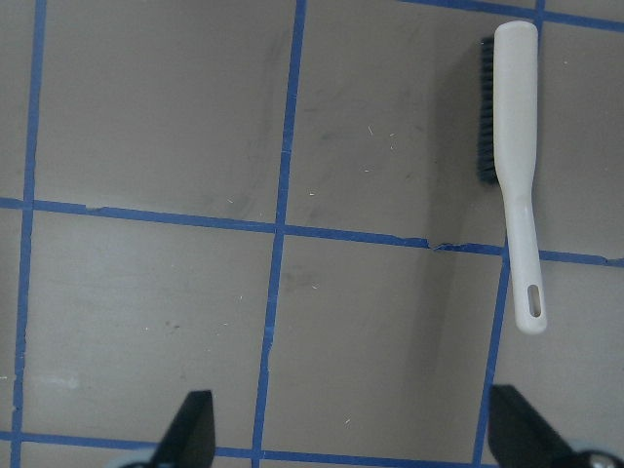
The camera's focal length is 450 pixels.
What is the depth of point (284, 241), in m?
0.456
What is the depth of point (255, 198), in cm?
45.0
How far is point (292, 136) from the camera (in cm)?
44.6
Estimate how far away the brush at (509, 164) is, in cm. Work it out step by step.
Actual span ≈ 24.9 cm
Edge pixels: (504, 24), (514, 305)
Span in the image = √((514 - 504)² + (305 - 24)²) = 281 px
Distance = focal length · actual span / span in the image = 450 · 24.9 / 281 = 39.9 cm
